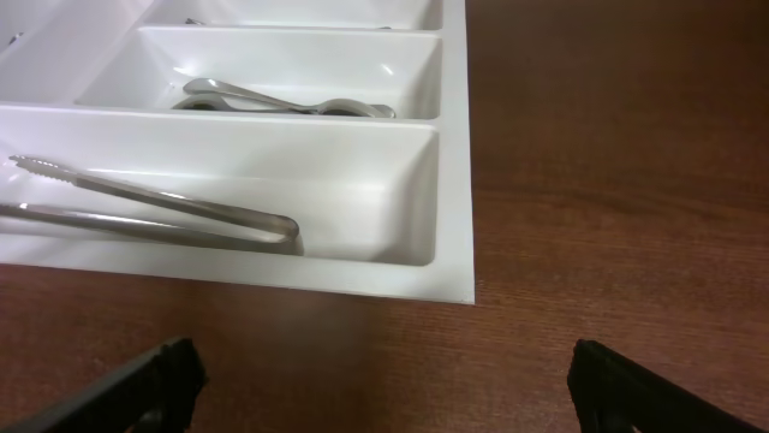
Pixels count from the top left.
**Question:** Need to align with the spoon handle at (198, 85): what's my horizontal and vertical correction in m? Count right and up as positive.
**Answer:** -0.154, 0.035

**Question:** I need the approach-axis distance from the fingertips to the spoon handle at (198, 85). Answer in m.
**Answer:** 0.266

